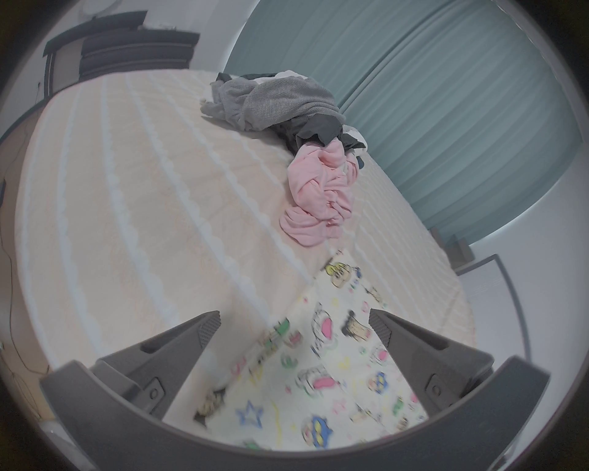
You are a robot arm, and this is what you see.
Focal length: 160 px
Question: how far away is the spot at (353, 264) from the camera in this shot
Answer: Approx. 26.4cm.

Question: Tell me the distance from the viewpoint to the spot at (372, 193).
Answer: Approx. 56.6cm.

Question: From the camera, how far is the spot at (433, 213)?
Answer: Approx. 114.9cm.

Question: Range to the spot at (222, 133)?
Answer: Approx. 26.6cm.

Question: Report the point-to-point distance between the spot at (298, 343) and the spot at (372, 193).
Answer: Approx. 58.1cm.

